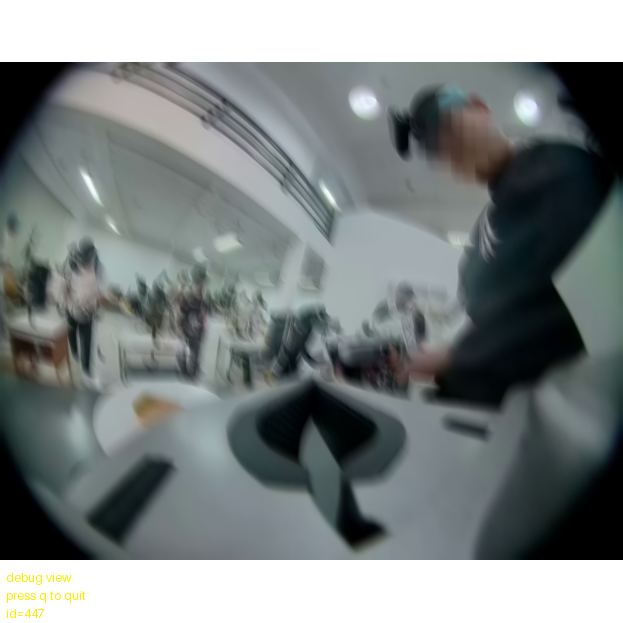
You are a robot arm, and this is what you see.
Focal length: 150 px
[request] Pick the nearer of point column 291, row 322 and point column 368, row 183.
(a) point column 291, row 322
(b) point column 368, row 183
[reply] (a)
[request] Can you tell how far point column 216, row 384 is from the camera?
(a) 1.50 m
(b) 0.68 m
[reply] (a)
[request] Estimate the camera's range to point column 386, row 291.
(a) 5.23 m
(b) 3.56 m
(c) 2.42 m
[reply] (c)
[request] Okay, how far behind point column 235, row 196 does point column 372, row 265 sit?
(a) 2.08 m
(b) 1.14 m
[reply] (b)
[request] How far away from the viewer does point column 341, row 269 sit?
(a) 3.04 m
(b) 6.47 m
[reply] (a)
